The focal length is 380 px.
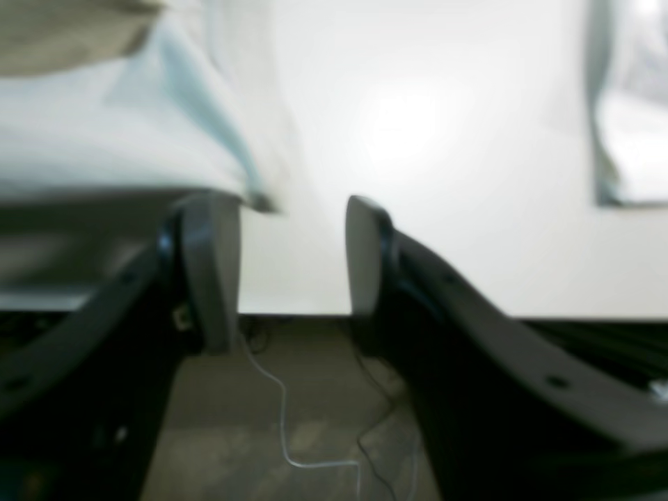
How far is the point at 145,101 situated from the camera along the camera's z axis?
0.16 meters

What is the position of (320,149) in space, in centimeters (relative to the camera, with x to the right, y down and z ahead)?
(-0.7, -4.9, 18.7)

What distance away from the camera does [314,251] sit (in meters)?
0.19

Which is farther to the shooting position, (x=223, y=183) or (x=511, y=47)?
(x=511, y=47)

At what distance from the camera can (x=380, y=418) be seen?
47.27 inches

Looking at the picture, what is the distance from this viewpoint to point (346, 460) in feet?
3.83

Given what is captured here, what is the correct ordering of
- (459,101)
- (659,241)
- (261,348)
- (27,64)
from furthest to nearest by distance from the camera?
(261,348) → (659,241) → (459,101) → (27,64)

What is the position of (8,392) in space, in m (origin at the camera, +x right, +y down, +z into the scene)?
(-0.045, 0.020, 0.047)

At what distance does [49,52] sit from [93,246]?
0.08 m

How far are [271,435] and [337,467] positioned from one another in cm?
24.4

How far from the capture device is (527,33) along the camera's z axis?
226mm

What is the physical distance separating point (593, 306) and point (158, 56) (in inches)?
11.65

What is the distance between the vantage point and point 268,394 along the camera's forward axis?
1.06m

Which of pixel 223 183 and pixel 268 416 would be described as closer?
pixel 223 183

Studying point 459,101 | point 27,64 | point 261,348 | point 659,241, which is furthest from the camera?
point 261,348

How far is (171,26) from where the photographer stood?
0.16 m

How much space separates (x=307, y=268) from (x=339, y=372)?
1.01 metres

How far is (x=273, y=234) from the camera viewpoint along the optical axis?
183 mm

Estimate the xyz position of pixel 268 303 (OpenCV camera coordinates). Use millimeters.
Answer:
(-33, 26, 187)

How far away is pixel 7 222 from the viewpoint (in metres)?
0.14

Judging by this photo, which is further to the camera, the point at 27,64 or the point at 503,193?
the point at 503,193

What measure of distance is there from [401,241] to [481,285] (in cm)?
16.1

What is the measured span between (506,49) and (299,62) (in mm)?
121
